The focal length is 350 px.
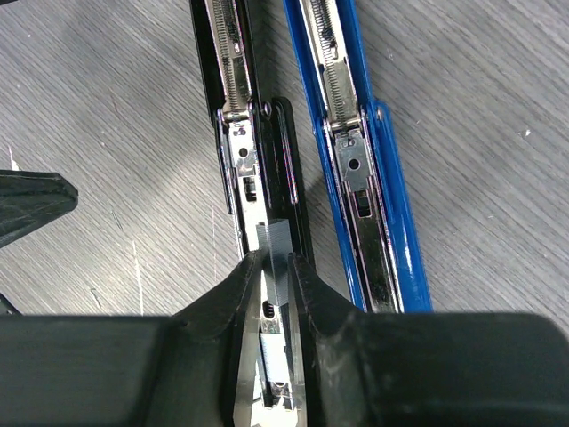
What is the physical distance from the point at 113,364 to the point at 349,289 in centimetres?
13.0

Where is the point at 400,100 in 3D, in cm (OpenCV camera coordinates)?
(5.0, -4.9, 14.5)

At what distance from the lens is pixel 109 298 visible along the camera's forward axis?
22.7 cm

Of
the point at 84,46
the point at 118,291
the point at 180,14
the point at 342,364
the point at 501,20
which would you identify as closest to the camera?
the point at 342,364

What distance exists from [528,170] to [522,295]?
5.4 centimetres

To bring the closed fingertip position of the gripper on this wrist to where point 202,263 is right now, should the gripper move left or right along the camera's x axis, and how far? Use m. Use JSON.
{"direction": "left", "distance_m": 0.042}

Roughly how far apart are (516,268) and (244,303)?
12.5 cm

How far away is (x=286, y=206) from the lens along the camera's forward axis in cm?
15.3

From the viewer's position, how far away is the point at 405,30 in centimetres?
13.8

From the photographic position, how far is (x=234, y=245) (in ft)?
0.62

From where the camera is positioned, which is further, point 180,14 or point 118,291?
point 118,291

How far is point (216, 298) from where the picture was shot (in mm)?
92

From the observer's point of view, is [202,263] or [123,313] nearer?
[202,263]

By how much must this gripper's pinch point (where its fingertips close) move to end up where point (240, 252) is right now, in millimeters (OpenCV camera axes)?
(-15, -3, 5)

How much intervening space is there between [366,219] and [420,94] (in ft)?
0.19

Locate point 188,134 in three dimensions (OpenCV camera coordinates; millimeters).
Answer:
(-47, -43, 180)

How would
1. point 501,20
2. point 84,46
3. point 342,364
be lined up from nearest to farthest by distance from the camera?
point 342,364
point 501,20
point 84,46

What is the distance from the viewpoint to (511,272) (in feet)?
0.49

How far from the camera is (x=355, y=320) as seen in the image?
0.04 meters

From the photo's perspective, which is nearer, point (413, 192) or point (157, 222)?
point (413, 192)

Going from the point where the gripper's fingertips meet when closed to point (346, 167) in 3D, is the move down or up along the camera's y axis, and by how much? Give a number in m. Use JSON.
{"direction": "up", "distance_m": 0.037}

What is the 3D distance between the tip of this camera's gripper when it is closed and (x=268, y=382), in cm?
5.9

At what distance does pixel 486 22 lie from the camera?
0.425 ft

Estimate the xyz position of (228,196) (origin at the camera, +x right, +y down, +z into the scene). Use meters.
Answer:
(-0.023, -0.009, 0.154)

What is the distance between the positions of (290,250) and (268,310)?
29mm

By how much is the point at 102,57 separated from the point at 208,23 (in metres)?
0.08

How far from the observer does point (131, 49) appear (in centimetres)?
17.7
